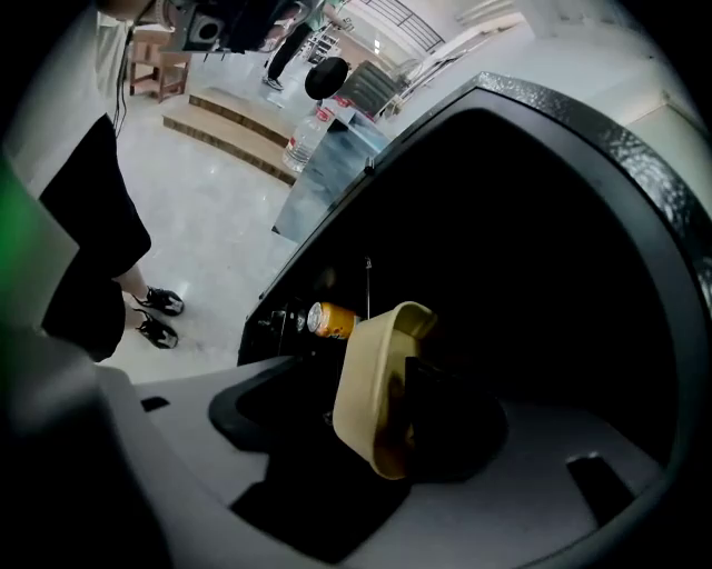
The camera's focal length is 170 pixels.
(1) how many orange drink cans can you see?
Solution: there's just one orange can.
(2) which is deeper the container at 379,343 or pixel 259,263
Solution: pixel 259,263
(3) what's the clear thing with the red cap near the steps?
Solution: a big plastic water bottle
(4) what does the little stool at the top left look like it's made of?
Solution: wood
